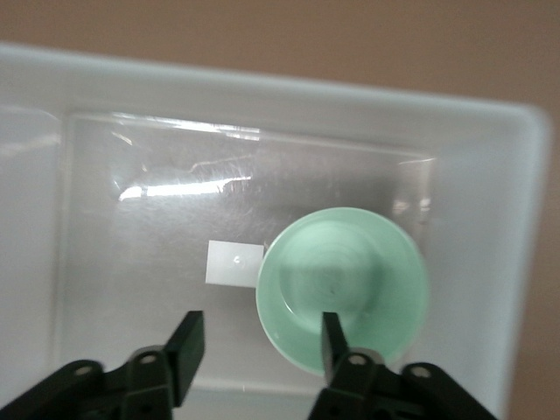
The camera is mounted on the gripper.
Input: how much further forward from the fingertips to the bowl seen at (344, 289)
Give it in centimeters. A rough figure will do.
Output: Around 12 centimeters to go.
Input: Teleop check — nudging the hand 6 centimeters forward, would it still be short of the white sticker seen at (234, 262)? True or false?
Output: True.
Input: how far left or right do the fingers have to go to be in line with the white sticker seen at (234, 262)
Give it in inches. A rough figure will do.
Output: Probably 1 inch left.
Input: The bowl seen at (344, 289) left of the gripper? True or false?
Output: False.
